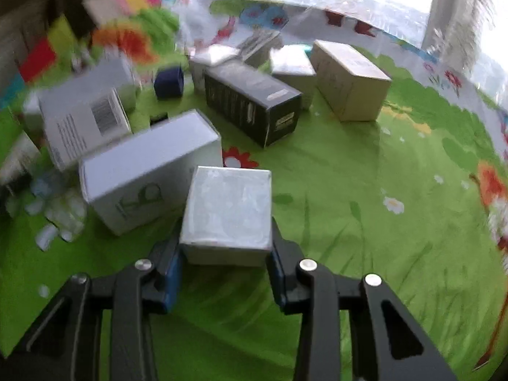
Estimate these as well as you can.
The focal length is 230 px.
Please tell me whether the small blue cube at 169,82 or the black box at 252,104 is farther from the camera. The small blue cube is the more distant one.
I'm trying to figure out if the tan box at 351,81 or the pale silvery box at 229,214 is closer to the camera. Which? Going with the pale silvery box.
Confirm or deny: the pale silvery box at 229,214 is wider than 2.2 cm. Yes
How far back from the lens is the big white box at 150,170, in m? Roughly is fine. The big white box at 150,170 sits about 0.11 m away.
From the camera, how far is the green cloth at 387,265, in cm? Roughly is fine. Around 10 cm.
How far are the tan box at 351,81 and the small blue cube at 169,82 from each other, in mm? Around 179 mm.
